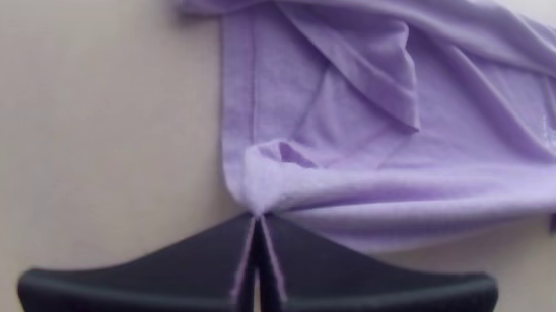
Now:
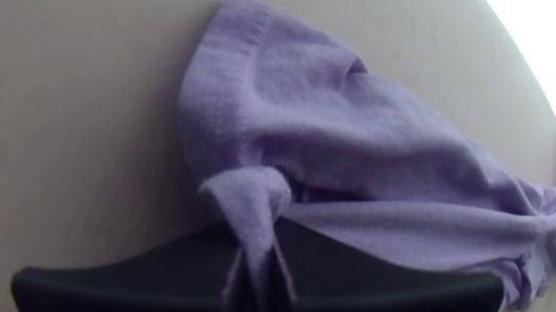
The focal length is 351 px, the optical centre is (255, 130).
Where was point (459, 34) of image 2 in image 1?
out of view
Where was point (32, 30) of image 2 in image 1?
out of view
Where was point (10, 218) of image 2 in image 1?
out of view
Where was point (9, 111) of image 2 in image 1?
out of view
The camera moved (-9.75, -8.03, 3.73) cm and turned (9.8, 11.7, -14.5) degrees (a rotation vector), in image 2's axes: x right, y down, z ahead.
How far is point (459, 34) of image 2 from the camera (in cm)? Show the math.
Same point in image 1: out of view, so can't triangulate
Depth ≈ 27.9 cm
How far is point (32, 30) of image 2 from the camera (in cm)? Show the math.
Same point in image 1: out of view, so can't triangulate
Depth ≈ 10.9 cm
